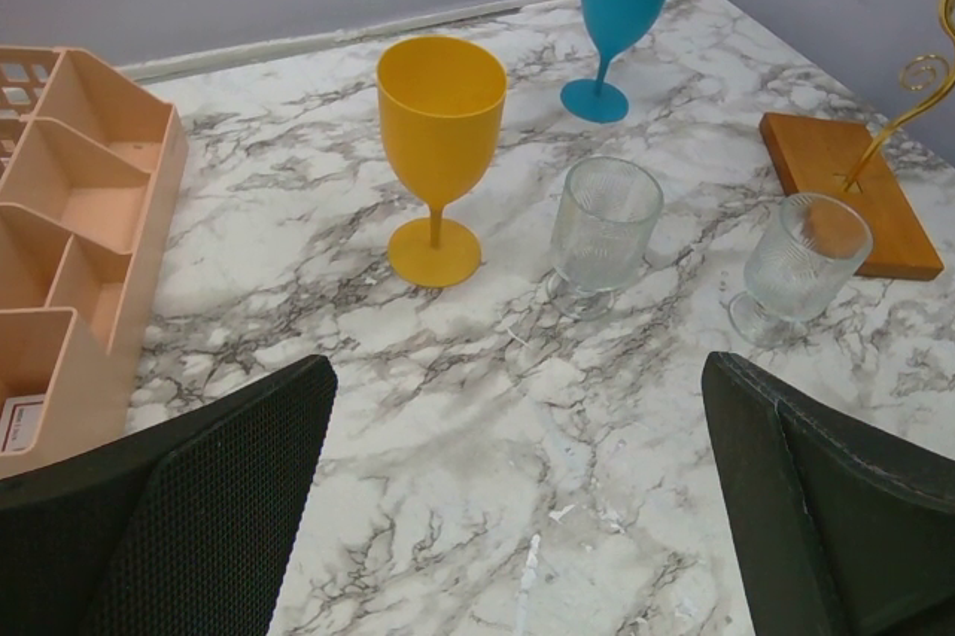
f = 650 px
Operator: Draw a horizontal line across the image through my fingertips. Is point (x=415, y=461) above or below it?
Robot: Point (x=415, y=461) appears below the fingertips in the image.
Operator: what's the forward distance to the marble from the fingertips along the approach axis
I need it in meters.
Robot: The gripper's remaining advance to be level with the marble is 0.072 m.
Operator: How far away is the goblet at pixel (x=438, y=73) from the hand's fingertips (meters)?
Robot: The gap between the jaw tips and the goblet at pixel (x=438, y=73) is about 0.331 m.
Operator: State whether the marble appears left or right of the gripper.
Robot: With the gripper as reference, the marble sits to the left.
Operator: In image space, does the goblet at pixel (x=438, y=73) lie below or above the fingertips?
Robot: In the picture, the goblet at pixel (x=438, y=73) is above the fingertips.
